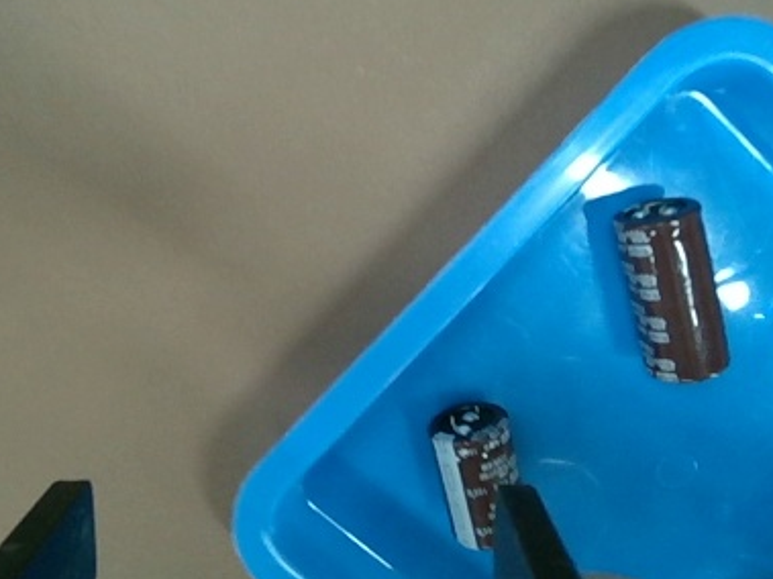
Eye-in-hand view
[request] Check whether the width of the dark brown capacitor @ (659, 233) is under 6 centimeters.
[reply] yes
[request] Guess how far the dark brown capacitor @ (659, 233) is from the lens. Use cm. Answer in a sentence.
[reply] The dark brown capacitor @ (659, 233) has a depth from the camera of 26.7 centimeters.
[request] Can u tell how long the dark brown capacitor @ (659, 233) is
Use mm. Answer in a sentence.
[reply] Measured along its longest side, the dark brown capacitor @ (659, 233) is about 65 millimeters.
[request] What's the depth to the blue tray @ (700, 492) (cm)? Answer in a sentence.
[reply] Seen from the camera, the blue tray @ (700, 492) lies at a depth of 31.9 centimeters.
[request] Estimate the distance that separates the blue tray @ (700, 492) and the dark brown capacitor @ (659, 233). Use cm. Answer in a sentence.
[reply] Going straight from the blue tray @ (700, 492) to the dark brown capacitor @ (659, 233) covers 12.3 centimeters.
